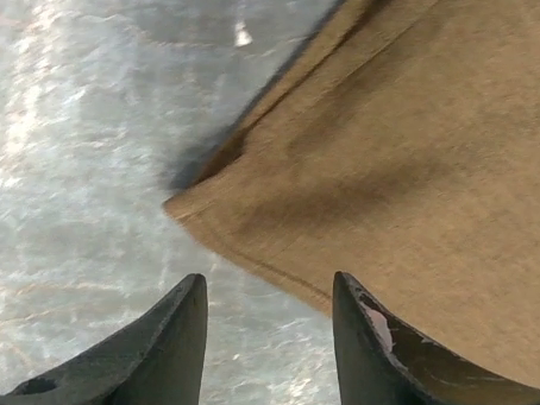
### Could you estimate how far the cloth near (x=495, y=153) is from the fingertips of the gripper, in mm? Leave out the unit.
131

